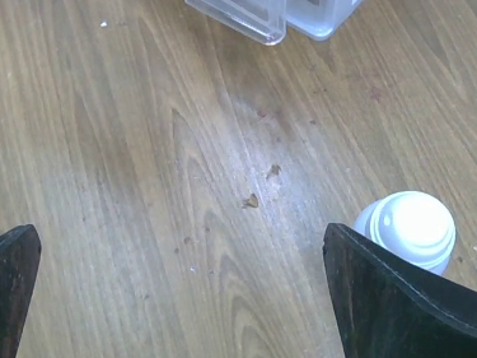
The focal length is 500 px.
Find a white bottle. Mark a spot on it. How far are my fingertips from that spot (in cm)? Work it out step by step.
Where the fingertips would meet: at (178, 237), depth ≈ 14.9 cm
White bottle: at (408, 224), depth ≈ 19.6 cm
Ahead = object depth - fingertip depth = 19.6 - 14.9 = 4.7 cm
Right of the fingertips ≈ 8.8 cm
Down from the fingertips ≈ 0.2 cm
Straight-line distance = √(ahead² + right² + down²) = √(4.7² + 8.8² + 0.2²) = 10.0 cm
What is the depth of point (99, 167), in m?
0.399
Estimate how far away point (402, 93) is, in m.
0.379
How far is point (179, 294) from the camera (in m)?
0.354
